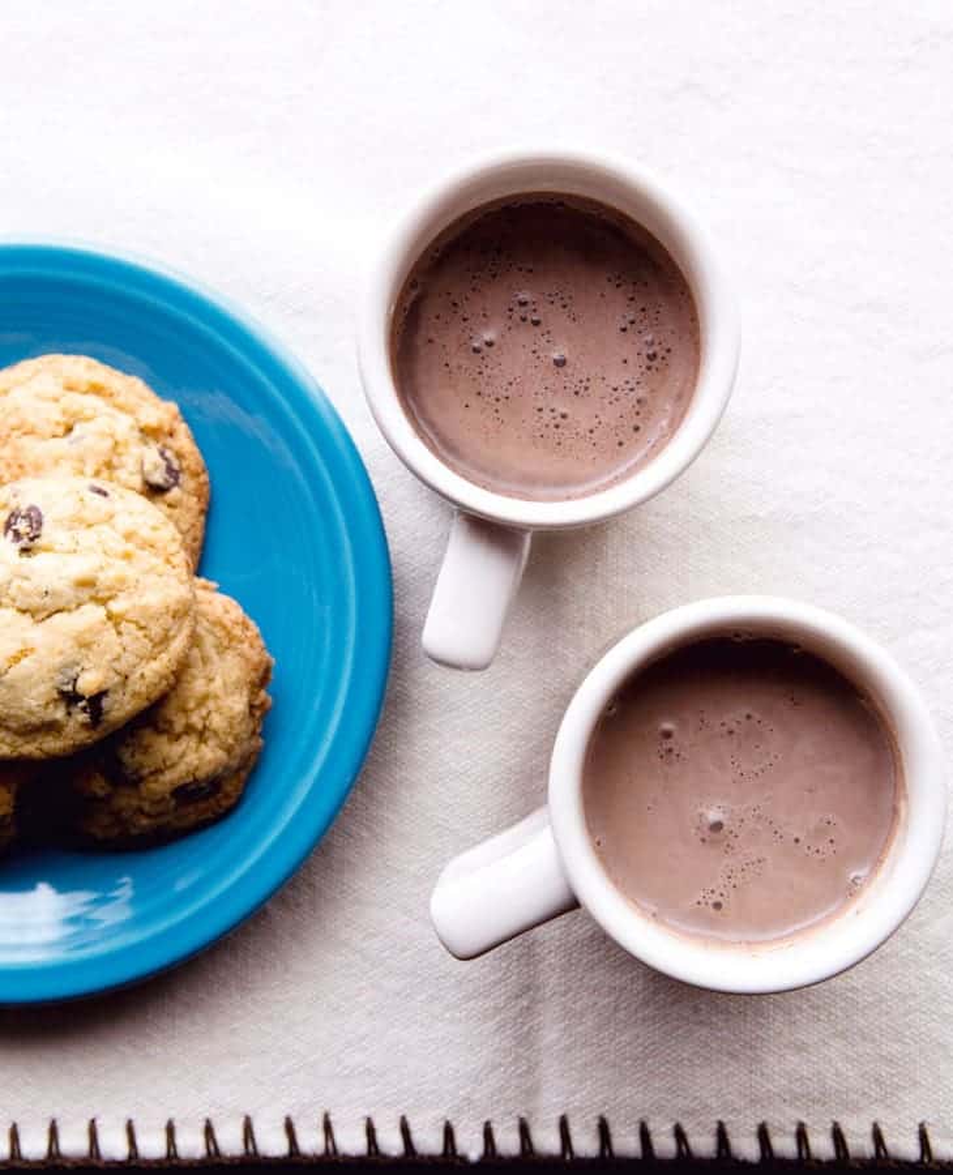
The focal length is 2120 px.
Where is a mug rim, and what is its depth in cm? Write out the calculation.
Location: (828, 932)
Endpoints: (726, 599), (789, 987)
Apparent size = sqrt((789 - 726)^2 + (987 - 599)^2) = 393 px
Physical size ≈ 8.5 cm
Distance = focal length * physical size / apparent size = 2120 * 8.5 / 393 = 45.9 cm
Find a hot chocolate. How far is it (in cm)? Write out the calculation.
Location: (740, 789)
Endpoints: (584, 789), (900, 789)
Apparent size = 900 - 584 = 316 px
Physical size ≈ 7.1 cm
Distance = focal length * physical size / apparent size = 2120 * 7.1 / 316 = 47.6 cm
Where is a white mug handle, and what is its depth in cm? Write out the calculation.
Location: (474, 592)
Endpoints: (452, 667), (495, 522)
Apparent size = sqrt((495 - 452)^2 + (667 - 522)^2) = 151 px
Physical size ≈ 3.3 cm
Distance = focal length * physical size / apparent size = 2120 * 3.3 / 151 = 46.3 cm
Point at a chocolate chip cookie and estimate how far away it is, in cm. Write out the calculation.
Location: (182, 736)
Endpoints: (109, 838), (257, 629)
Apparent size = sqrt((257 - 109)^2 + (838 - 629)^2) = 256 px
Physical size ≈ 6.1 cm
Distance = focal length * physical size / apparent size = 2120 * 6.1 / 256 = 50.5 cm
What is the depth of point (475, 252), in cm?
48.7
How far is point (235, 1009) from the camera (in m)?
0.541
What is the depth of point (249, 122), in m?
0.546
